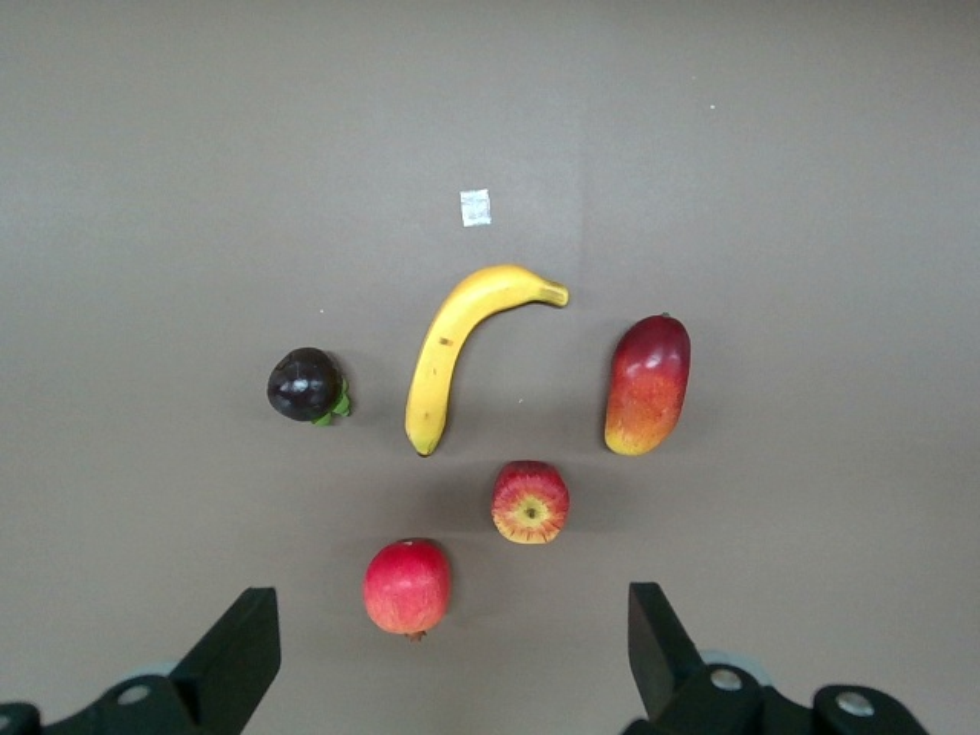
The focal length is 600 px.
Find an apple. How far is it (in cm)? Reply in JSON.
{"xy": [529, 506], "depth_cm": 48.7}
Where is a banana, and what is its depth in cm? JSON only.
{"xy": [495, 290], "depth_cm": 49.1}
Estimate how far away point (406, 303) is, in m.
0.53
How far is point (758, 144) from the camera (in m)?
0.50
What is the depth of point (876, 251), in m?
0.51
